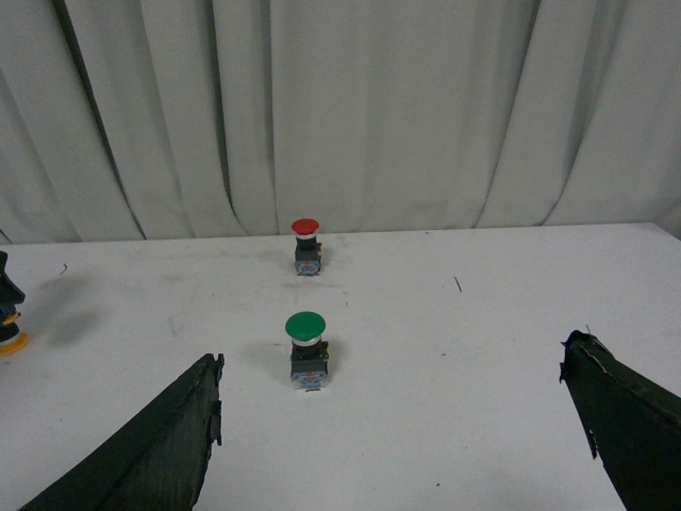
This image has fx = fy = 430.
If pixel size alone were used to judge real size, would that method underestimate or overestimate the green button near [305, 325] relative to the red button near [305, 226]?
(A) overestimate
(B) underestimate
A
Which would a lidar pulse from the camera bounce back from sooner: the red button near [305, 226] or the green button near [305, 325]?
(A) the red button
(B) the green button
B
